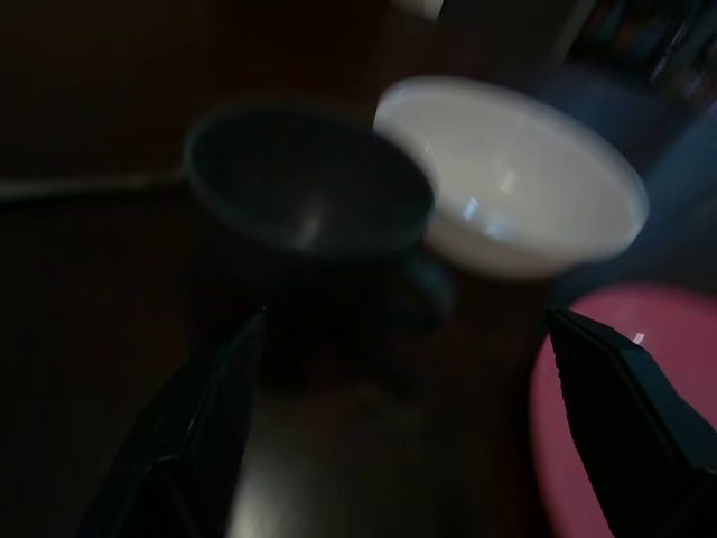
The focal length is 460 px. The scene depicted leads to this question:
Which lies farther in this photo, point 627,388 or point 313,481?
point 313,481

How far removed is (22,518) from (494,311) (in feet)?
0.61

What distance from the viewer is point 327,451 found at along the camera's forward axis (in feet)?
0.50

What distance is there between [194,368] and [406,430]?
106mm

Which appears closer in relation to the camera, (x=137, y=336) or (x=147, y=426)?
(x=147, y=426)

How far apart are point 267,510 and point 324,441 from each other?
1.08 inches

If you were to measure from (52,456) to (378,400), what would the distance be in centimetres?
10.1

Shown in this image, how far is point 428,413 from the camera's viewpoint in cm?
17.2

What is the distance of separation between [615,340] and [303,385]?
0.11m

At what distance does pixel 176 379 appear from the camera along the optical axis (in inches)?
2.97

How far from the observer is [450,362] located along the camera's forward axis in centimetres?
19.1

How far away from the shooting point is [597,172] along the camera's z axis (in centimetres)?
25.4

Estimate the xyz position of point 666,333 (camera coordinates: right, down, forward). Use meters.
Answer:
(0.147, 0.033, 0.221)

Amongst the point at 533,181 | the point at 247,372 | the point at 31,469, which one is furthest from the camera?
the point at 533,181

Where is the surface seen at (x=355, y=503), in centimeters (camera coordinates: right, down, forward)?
(-0.1, 7.4, 14.2)

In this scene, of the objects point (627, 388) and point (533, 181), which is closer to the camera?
point (627, 388)

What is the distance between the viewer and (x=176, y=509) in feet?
0.21

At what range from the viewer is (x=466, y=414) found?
0.17 metres

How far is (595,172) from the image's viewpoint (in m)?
0.26

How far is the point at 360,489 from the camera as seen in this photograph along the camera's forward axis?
14.6cm

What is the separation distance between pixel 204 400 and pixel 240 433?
0.78 inches

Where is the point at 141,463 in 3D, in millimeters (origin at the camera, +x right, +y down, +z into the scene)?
(-29, 26, 61)

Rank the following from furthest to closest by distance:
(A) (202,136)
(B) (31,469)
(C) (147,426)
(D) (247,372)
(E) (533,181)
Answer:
(E) (533,181)
(A) (202,136)
(B) (31,469)
(D) (247,372)
(C) (147,426)
